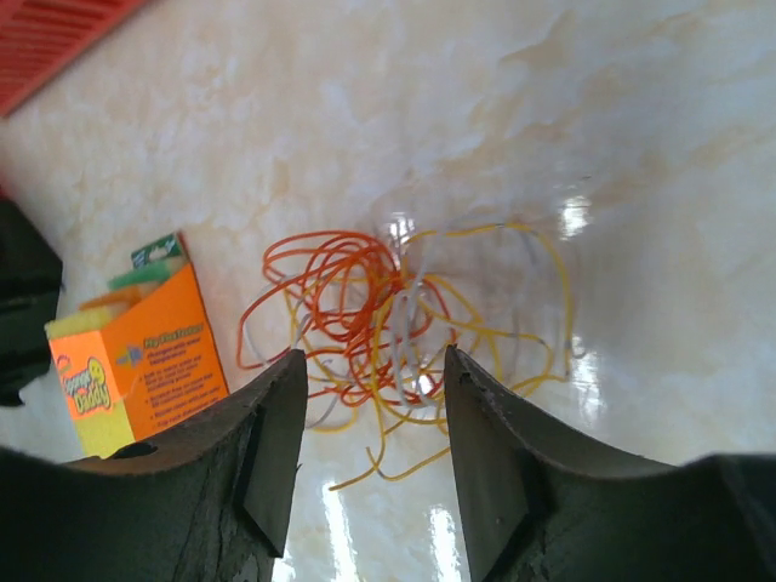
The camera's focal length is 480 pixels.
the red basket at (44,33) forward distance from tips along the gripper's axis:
21.2 cm
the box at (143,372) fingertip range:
17.9 cm
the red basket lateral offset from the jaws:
19.5 cm to the left
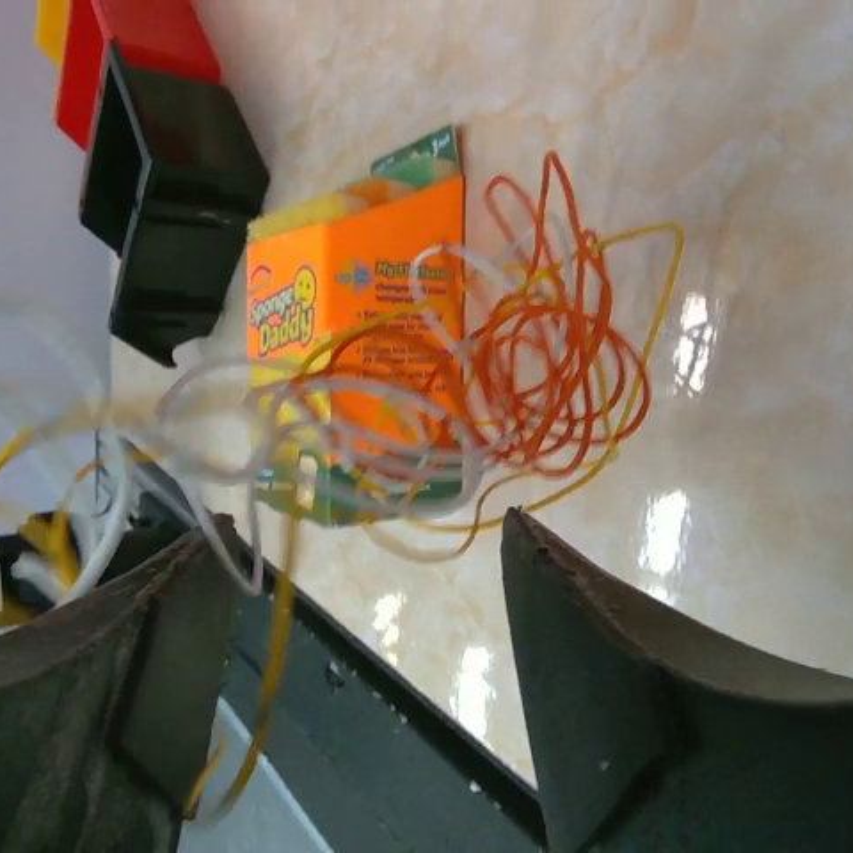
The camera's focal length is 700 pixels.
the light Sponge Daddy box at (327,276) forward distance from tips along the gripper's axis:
12.6 cm
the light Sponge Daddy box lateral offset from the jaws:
1.8 cm to the left
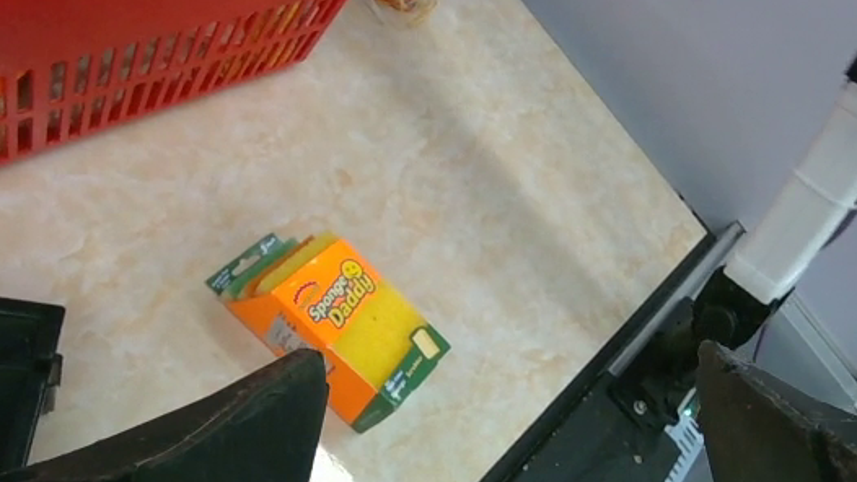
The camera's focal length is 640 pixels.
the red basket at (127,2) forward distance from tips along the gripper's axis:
26.0 cm
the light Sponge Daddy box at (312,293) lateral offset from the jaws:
13.2 cm to the left
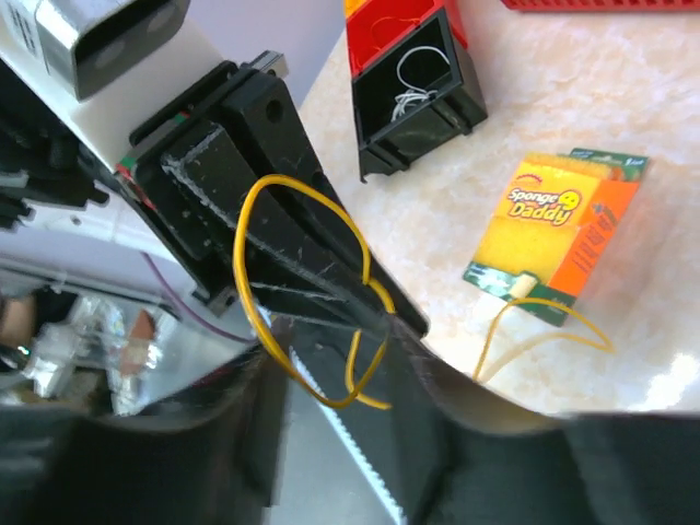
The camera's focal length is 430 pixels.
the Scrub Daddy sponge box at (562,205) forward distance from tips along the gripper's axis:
16.7 cm
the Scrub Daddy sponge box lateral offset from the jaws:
16.9 cm to the right
